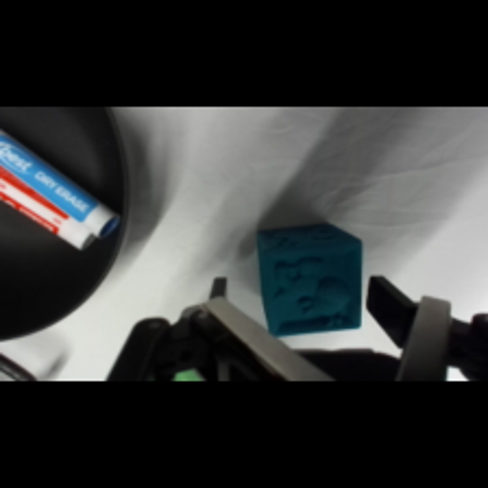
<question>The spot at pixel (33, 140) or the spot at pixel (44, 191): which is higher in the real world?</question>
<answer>spot at pixel (44, 191)</answer>
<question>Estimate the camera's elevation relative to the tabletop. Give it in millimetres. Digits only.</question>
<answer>188</answer>
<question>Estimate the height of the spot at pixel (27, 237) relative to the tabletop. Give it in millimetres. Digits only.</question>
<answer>0</answer>
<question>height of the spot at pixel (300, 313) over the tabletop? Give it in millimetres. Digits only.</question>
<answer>48</answer>
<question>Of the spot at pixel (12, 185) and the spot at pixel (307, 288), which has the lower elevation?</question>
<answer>spot at pixel (12, 185)</answer>
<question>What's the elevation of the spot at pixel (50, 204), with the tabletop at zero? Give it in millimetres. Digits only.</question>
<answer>21</answer>
